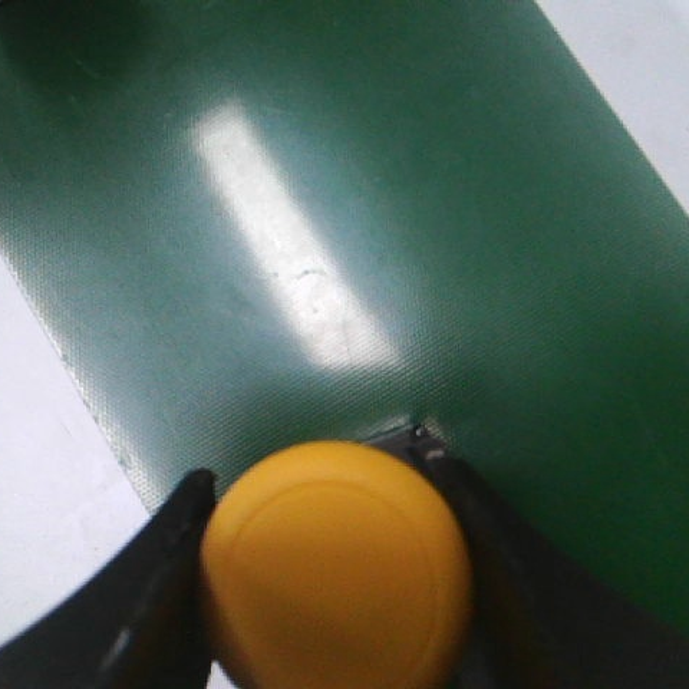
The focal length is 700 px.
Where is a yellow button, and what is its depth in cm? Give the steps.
Location: (335, 556)
Endpoints: (203, 564), (468, 564)
Size in the image = 468 − 203 = 265 px
Physical size ≈ 3.5 cm
Distance = focal length × physical size / size in the image = 700 × 3.5 / 265 = 9.2 cm
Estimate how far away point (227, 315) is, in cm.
17.4
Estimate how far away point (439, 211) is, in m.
0.173
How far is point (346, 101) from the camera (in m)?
0.177
